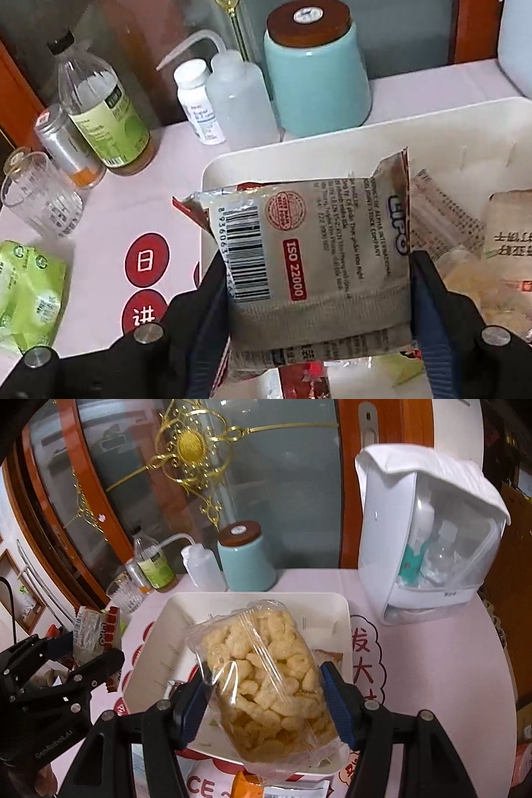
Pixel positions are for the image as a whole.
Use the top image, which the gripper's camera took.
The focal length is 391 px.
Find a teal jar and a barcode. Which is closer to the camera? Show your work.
Teal jar: at (316, 71), depth ~ 37.4 cm
Barcode: at (246, 253), depth ~ 10.1 cm
Comparison: 10.1 < 37.4
Answer: barcode
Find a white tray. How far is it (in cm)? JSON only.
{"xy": [504, 128], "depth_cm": 35.5}
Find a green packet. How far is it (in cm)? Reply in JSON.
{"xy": [18, 297], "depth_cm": 31.2}
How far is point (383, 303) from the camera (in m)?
0.099
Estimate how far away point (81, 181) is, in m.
0.441
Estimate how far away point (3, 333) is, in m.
0.278
